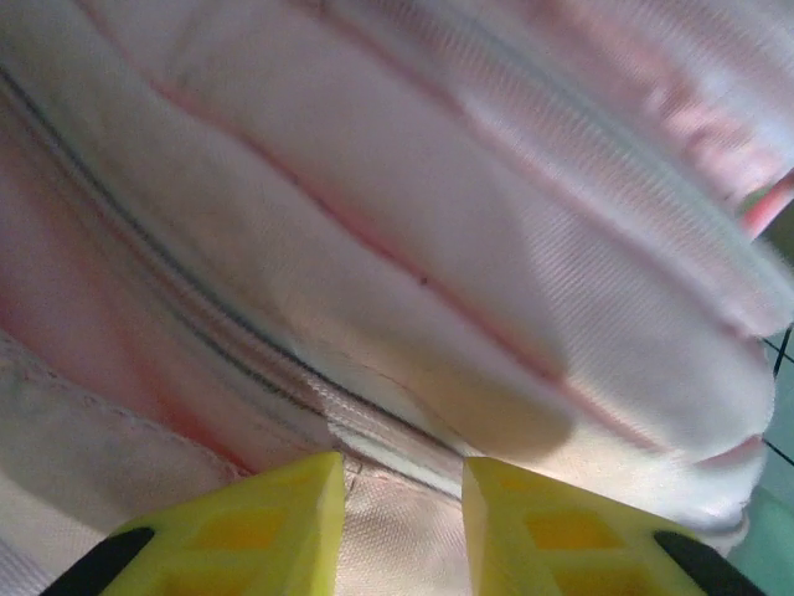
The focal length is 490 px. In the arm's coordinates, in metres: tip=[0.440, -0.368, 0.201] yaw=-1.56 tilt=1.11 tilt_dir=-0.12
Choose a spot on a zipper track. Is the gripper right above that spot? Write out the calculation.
Zipper track: pixel (419, 458)
Going straight down, the gripper lands at: (392, 490)
Gap right in the image ≈ 0.004 m
Gap up in the image ≈ 0.005 m
Image right, in the arm's axes = (cos(yaw), sin(yaw)) = (cos(-1.56), sin(-1.56)) = (0.011, -1.000)
Image up, in the arm's axes = (-sin(yaw), cos(yaw)) = (1.000, 0.011)
Move = gap right × image right + gap up × image up = 0.004 × (0.011, -1.000) + 0.005 × (1.000, 0.011) = (0.005, -0.004) m
New position = tip + move = (0.440, -0.368) + (0.005, -0.004) = (0.445, -0.372) m
Length of the move = √(0.005² + (-0.004)²) = 0.006 m
Lined up (within 0.02 m)? 0.006 < 0.02, so yes
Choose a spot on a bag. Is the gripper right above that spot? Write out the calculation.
Bag: pixel (410, 236)
Going straight down, the gripper lands at: (392, 490)
Gap right in the image ≈ -0.006 m (as if seen from straight overhead; perspective puts the point's pixel right of the landing spot)
Gap up in the image ≈ 0.037 m
Image right, in the arm's axes = (cos(yaw), sin(yaw)) = (cos(-1.56), sin(-1.56)) = (0.011, -1.000)
Image up, in the arm's axes = (-sin(yaw), cos(yaw)) = (1.000, 0.011)
Move = gap right × image right + gap up × image up = -0.006 × (0.011, -1.000) + 0.037 × (1.000, 0.011) = (0.037, 0.006) m
New position = tip + move = (0.440, -0.368) + (0.037, 0.006) = (0.477, -0.362) m
Length of the move = √(0.037² + 0.006²) = 0.037 m
Lined up (within 0.02 m)? 0.037 ≥ 0.02, so no
